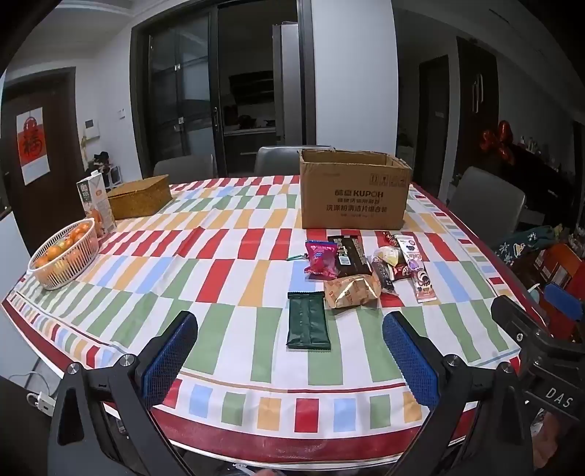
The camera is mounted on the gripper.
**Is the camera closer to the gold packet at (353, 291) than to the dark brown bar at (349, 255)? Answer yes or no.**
yes

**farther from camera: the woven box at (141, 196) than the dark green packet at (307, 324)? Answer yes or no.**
yes

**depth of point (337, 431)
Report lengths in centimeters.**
16.3 centimeters

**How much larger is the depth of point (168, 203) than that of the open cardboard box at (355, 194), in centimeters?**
26.9 centimeters

